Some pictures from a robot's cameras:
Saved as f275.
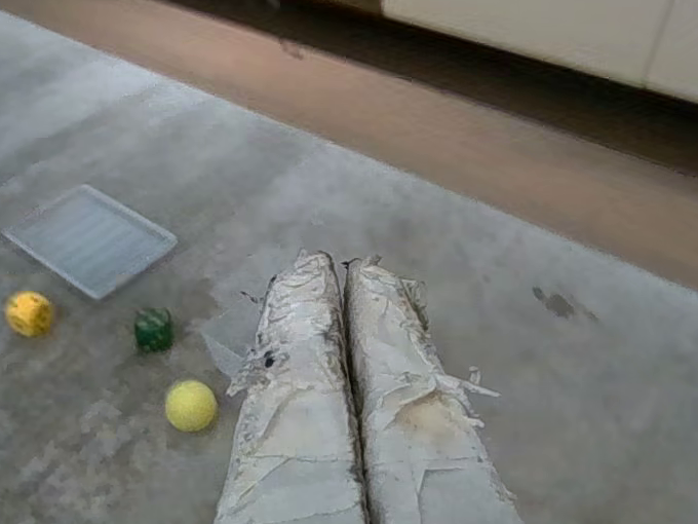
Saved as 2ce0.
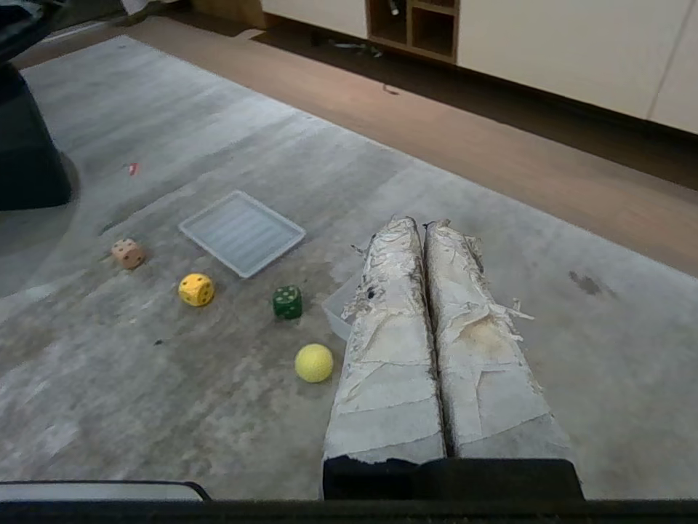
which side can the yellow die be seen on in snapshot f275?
left
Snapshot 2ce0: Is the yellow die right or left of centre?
left
